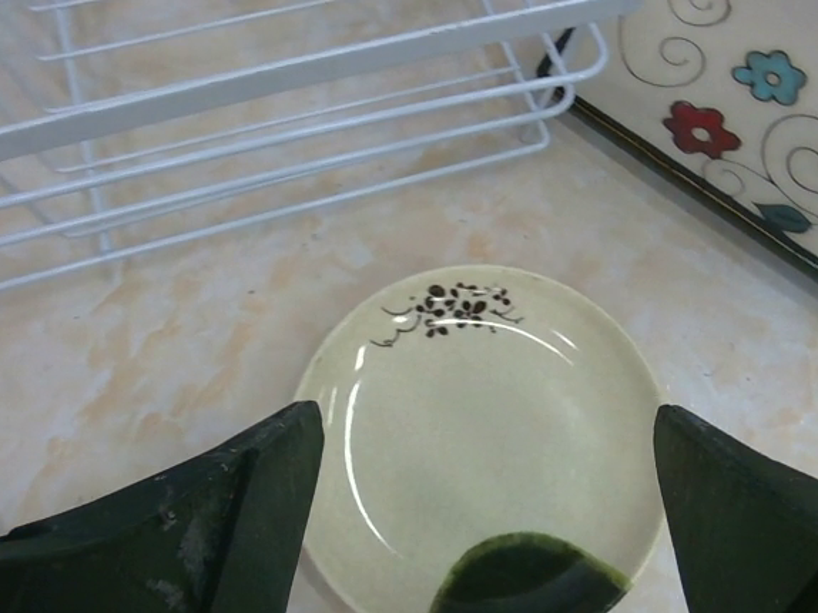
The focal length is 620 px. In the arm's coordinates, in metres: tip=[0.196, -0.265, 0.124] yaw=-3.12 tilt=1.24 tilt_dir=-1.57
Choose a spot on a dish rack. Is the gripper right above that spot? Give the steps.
Dish rack: pixel (101, 131)
Spot straight below the gripper: (466, 483)
Gap right in the image ~ -0.104 m
Gap up in the image ~ 0.077 m
Image right, in the arm's axes = (cos(yaw), sin(yaw)) = (cos(-3.12), sin(-3.12)) = (-1.000, -0.022)
Image up, in the arm's axes = (-sin(yaw), cos(yaw)) = (0.022, -1.000)
Move = gap right * image right + gap up * image up = -0.104 * (-1.000, -0.022) + 0.077 * (0.022, -1.000) = (0.106, -0.075) m
Goal = tip + move = (0.196, -0.265) + (0.106, -0.075) = (0.302, -0.340) m
Length of the move = sqrt(0.106**2 + (-0.075)**2) = 0.130 m
Lined up (within 0.02 m)? 0.130 >= 0.02, so no
